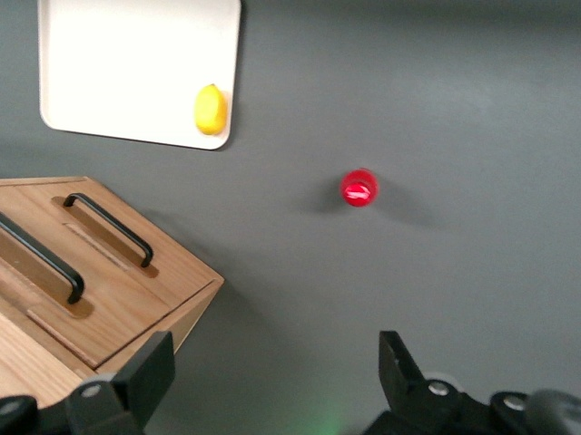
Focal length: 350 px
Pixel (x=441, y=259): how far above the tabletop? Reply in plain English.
Pixel (x=441, y=259) is 0mm above the tabletop.
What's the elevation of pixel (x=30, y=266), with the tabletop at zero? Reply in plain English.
Relative to the tabletop, the height of pixel (x=30, y=266) is 271mm.
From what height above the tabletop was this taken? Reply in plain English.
The lens's height over the tabletop is 606mm.
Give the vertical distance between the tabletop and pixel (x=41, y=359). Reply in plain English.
Measured up from the tabletop, pixel (x=41, y=359) is at 343mm.
